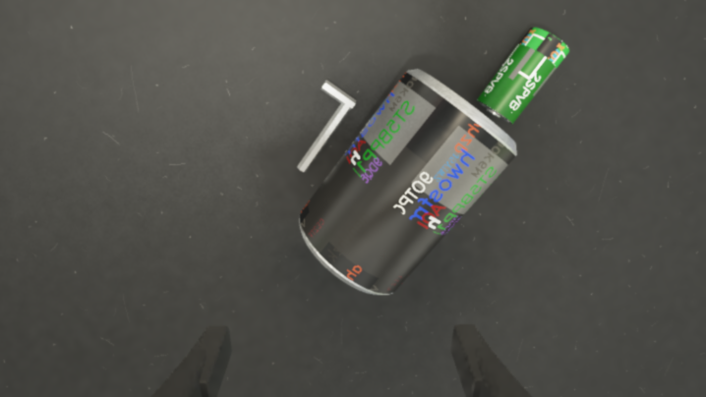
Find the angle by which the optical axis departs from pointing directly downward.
26°
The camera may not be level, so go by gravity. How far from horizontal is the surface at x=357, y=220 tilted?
34°
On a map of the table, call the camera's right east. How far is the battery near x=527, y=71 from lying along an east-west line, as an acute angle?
57°
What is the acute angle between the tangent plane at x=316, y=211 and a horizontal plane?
71°
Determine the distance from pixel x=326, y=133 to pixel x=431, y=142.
80 mm
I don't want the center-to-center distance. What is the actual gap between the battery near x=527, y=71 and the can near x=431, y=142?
8 mm
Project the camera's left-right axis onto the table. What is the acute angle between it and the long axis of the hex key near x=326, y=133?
54°
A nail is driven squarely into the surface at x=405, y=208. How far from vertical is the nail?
11°
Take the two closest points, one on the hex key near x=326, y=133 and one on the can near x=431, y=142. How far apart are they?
16 mm
